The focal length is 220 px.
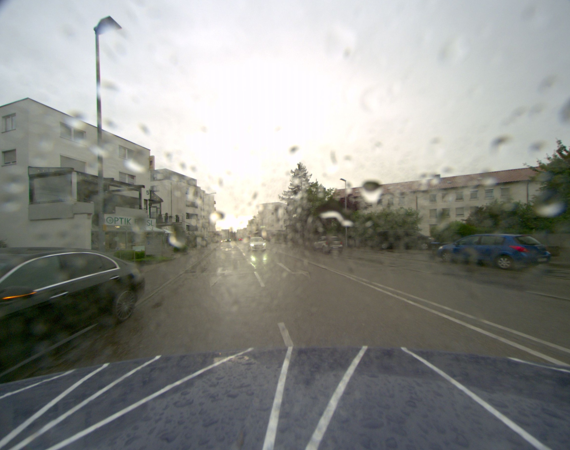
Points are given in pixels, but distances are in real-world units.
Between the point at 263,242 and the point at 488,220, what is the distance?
21480mm

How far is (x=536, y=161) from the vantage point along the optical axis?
20221mm

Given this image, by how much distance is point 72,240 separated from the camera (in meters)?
16.8

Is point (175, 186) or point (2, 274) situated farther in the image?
point (175, 186)

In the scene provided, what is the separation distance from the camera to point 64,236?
17032 millimetres

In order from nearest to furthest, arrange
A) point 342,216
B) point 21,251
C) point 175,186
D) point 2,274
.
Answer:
point 2,274, point 21,251, point 342,216, point 175,186

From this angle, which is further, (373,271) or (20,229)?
(20,229)

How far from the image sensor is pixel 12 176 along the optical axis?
63.1 feet

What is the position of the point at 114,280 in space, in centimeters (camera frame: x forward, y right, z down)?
(423, -322, 107)

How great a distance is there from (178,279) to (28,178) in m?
19.4

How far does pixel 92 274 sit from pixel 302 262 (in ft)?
34.2

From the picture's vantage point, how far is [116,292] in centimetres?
403

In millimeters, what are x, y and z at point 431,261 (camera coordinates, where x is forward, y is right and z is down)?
(12839, 8805, 2203)

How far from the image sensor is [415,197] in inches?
1547

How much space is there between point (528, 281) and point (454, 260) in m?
3.60

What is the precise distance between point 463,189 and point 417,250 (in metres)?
24.2

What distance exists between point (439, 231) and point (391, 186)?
24656mm

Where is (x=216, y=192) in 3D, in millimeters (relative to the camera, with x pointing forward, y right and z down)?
(35320, -10622, -4950)

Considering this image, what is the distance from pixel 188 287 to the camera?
7.65 m

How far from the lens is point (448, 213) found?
37.1 m

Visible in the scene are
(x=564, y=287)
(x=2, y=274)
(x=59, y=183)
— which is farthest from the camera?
(x=59, y=183)

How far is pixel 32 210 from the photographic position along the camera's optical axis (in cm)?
1817

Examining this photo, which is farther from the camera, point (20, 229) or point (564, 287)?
point (20, 229)
